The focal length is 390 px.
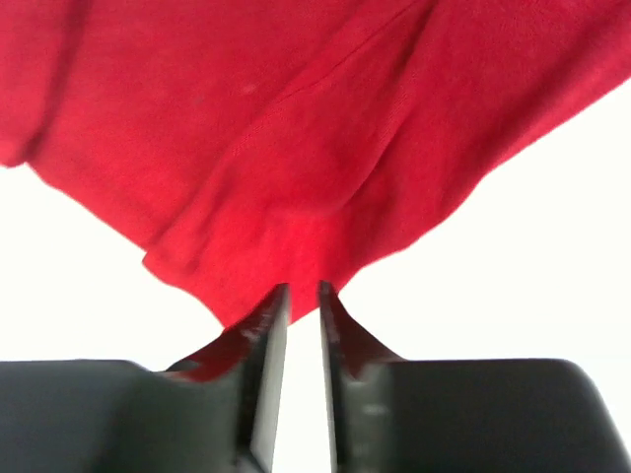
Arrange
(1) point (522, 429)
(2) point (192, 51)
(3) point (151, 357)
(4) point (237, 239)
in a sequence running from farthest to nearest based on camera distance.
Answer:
(3) point (151, 357), (4) point (237, 239), (2) point (192, 51), (1) point (522, 429)

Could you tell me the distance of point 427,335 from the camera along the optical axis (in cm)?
22.8

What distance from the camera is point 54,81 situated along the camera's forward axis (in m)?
0.172

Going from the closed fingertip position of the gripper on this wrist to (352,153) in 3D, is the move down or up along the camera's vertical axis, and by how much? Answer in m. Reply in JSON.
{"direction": "up", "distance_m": 0.056}

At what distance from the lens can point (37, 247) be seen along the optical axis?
25.3 cm

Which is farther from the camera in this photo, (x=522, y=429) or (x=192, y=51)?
(x=192, y=51)

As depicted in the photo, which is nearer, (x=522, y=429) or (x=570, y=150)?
(x=522, y=429)

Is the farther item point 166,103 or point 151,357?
point 151,357

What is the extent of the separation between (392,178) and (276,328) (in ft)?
0.306

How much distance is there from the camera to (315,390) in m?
0.289

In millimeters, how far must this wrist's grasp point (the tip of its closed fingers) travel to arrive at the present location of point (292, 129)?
68

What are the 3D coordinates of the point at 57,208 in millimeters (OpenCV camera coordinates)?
(-152, -18, 225)

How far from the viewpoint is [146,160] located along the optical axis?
0.190 metres

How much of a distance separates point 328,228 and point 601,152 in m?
0.115

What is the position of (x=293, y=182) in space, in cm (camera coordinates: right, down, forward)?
(-1.1, -2.6, 17.9)

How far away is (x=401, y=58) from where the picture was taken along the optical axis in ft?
0.458

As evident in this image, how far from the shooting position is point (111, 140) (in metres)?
0.187

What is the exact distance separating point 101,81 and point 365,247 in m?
0.140

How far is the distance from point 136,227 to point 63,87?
0.256 ft

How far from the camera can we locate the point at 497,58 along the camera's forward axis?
0.134 m

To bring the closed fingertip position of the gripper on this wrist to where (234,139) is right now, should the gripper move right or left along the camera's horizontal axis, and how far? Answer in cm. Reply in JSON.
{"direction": "left", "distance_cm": 3.2}

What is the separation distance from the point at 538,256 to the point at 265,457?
0.154 m

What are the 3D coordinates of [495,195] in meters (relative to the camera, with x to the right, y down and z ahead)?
(0.076, -0.019, 0.165)

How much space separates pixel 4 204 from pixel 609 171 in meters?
0.315

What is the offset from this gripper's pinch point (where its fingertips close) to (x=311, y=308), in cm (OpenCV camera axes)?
(0.2, 2.0, 6.9)

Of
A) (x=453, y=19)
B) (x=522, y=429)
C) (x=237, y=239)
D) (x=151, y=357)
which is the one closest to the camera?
(x=522, y=429)

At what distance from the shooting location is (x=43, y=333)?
320 millimetres
